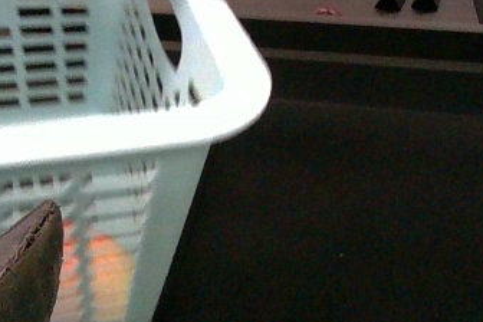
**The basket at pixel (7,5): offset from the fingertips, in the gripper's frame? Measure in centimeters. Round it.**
18 centimeters left, then 8 centimeters down, then 30 centimeters forward

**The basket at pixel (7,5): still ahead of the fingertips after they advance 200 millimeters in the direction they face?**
Yep

